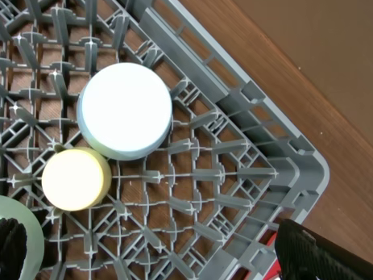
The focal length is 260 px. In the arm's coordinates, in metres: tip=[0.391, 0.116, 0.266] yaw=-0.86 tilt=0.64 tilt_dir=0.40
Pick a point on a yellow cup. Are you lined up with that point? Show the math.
Yellow cup: at (75, 179)
Spot straight below the gripper: (106, 193)
Gap right in the image ≈ -0.034 m
Gap up in the image ≈ 0.019 m
Image right, in the arm's axes = (cos(yaw), sin(yaw)) = (cos(-0.86), sin(-0.86)) = (0.652, -0.758)
Image up, in the arm's axes = (-sin(yaw), cos(yaw)) = (0.758, 0.652)
Move = gap right × image right + gap up × image up = -0.034 × (0.652, -0.758) + 0.019 × (0.758, 0.652) = (-0.008, 0.038) m
Target = tip + move = (0.391, 0.116) + (-0.008, 0.038) = (0.383, 0.154) m
Distance to move = √((-0.008)² + 0.038²) = 0.039 m
Lined up (within 0.02 m)? 0.039 ≥ 0.02, so no
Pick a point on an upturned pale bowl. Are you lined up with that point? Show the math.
Upturned pale bowl: at (125, 109)
Spot straight below the gripper: (106, 193)
Gap right in the image ≈ 0.013 m
Gap up in the image ≈ 0.095 m
Image right, in the arm's axes = (cos(yaw), sin(yaw)) = (cos(-0.86), sin(-0.86)) = (0.652, -0.758)
Image up, in the arm's axes = (-sin(yaw), cos(yaw)) = (0.758, 0.652)
Move = gap right × image right + gap up × image up = 0.013 × (0.652, -0.758) + 0.095 × (0.758, 0.652) = (0.080, 0.052) m
Target = tip + move = (0.391, 0.116) + (0.080, 0.052) = (0.471, 0.168) m
Distance to move = √(0.080² + 0.052²) = 0.095 m
Lined up (within 0.02 m)? 0.095 ≥ 0.02, so no
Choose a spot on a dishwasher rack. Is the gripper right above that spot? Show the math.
Dishwasher rack: at (271, 156)
Spot straight below the gripper: (106, 193)
Gap right in the image ≈ 0.248 m
Gap up in the image ≈ 0.054 m
Image right, in the arm's axes = (cos(yaw), sin(yaw)) = (cos(-0.86), sin(-0.86)) = (0.652, -0.758)
Image up, in the arm's axes = (-sin(yaw), cos(yaw)) = (0.758, 0.652)
Move = gap right × image right + gap up × image up = 0.248 × (0.652, -0.758) + 0.054 × (0.758, 0.652) = (0.203, -0.153) m
Target = tip + move = (0.391, 0.116) + (0.203, -0.153) = (0.594, -0.037) m
Distance to move = √(0.203² + (-0.153)²) = 0.254 m
Lined up (within 0.02 m)? 0.254 ≥ 0.02, so no
